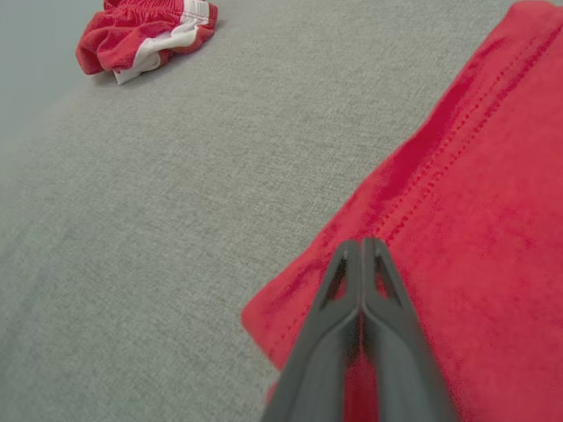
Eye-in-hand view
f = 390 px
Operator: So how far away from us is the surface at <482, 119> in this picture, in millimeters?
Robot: 112 mm
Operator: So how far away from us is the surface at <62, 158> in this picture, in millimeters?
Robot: 329 mm
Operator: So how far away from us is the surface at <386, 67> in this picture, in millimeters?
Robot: 213 mm
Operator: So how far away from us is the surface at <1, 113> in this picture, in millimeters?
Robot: 781 mm
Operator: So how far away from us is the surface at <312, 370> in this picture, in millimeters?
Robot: 67 mm
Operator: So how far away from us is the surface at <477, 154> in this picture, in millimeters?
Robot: 109 mm
